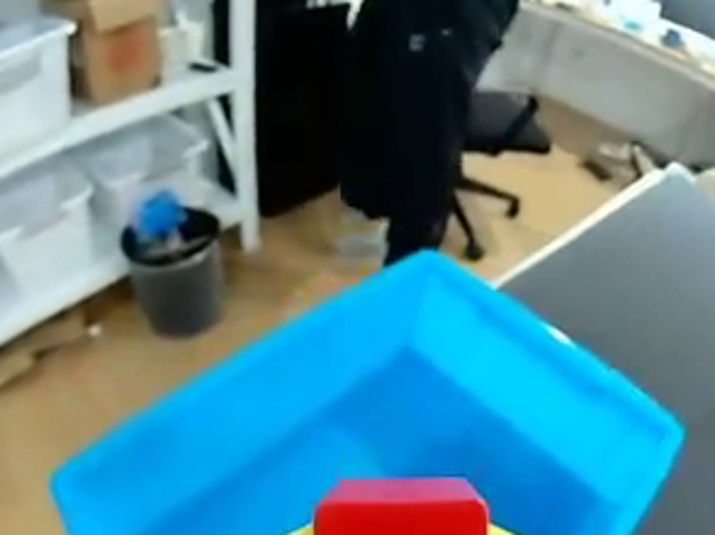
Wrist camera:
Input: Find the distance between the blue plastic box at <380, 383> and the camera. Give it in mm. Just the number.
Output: 295
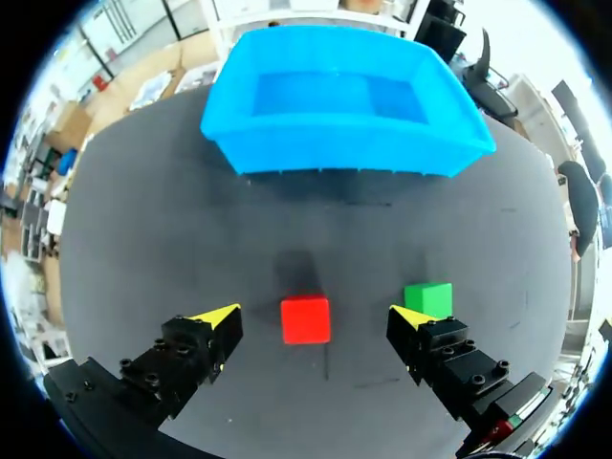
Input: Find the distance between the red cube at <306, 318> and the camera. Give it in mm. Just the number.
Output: 119
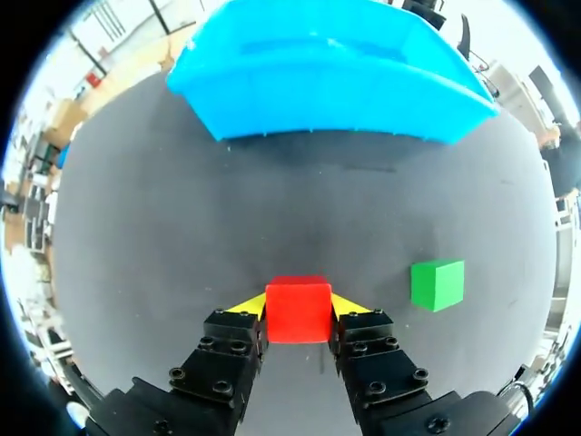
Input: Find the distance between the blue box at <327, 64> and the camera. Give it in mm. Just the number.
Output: 67
